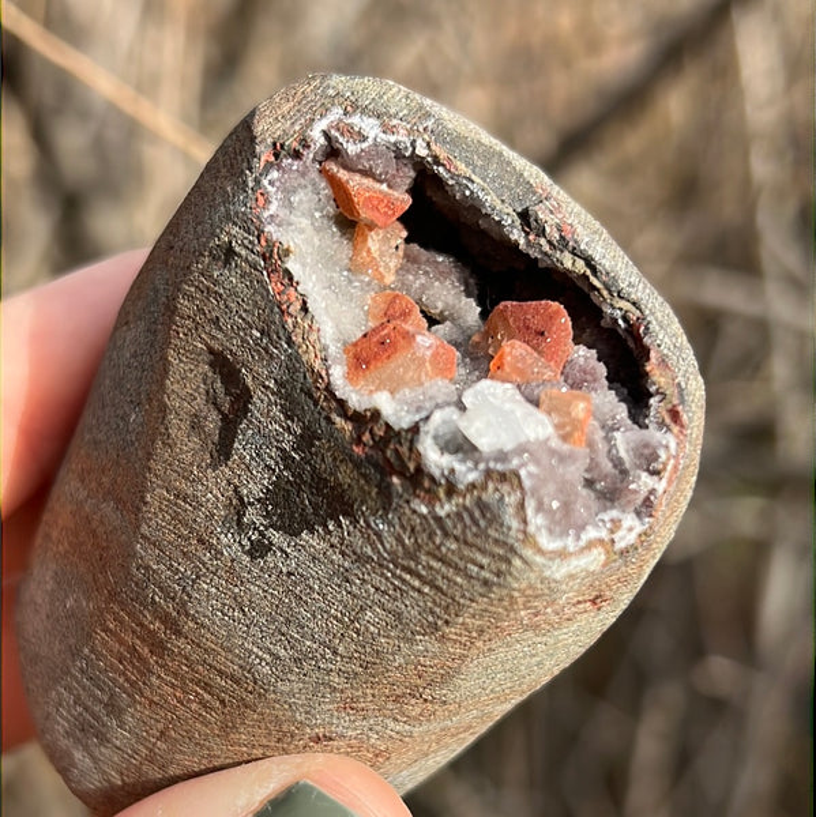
From this photo, how wide is the geode? Use centimetres.
Answer:
4.1 cm
